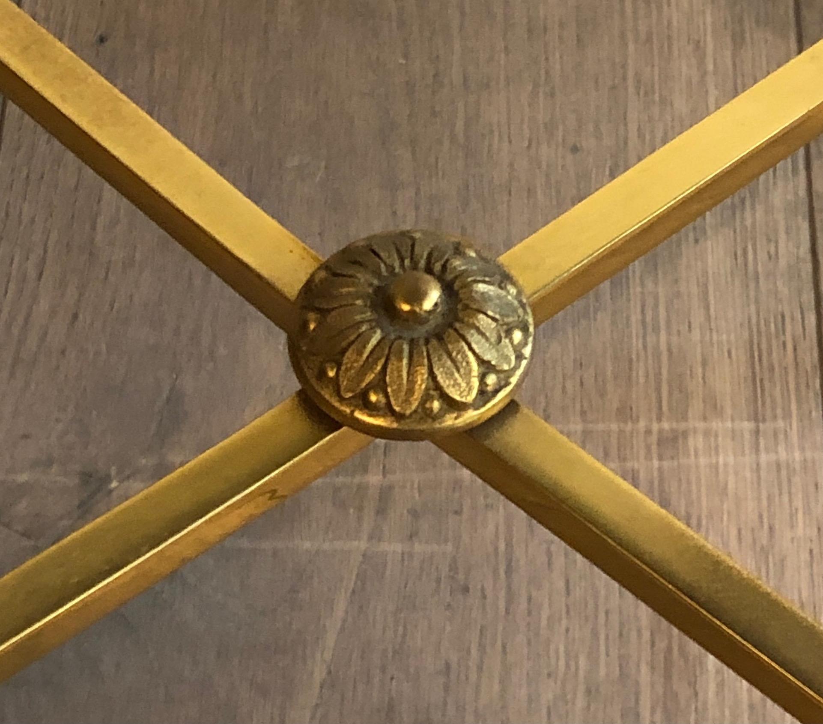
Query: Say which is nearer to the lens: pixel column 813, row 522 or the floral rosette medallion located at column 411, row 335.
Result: floral rosette medallion located at column 411, row 335
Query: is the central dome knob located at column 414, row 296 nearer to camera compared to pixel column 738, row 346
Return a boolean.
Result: true
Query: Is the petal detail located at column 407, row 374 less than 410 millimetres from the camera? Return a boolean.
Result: true
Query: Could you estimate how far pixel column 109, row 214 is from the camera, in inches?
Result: 15.4
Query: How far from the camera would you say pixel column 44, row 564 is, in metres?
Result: 0.302
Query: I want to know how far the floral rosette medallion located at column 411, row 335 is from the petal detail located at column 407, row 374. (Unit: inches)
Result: 0.3
